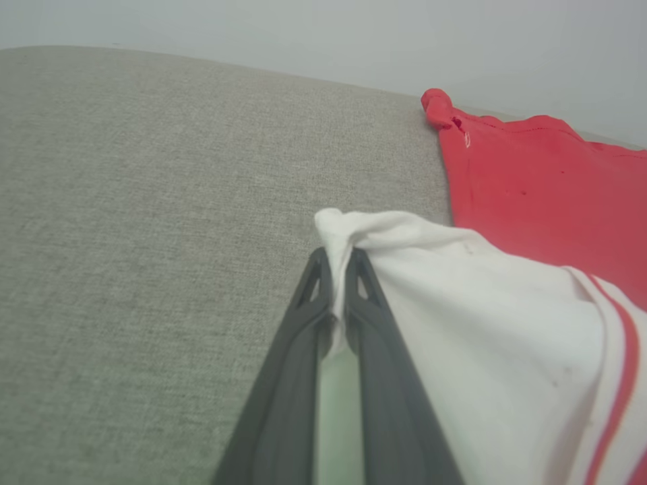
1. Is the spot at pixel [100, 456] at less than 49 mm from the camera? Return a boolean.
False
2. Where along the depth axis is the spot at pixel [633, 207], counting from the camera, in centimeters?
21.3 cm from the camera.
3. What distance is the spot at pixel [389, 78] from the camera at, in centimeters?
48.3 cm, roughly.
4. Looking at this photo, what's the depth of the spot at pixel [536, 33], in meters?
The camera is 0.416 m from the spot at pixel [536, 33].
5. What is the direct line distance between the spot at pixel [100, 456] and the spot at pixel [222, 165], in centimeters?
About 14.3 cm.
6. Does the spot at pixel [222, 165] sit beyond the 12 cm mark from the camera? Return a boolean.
True
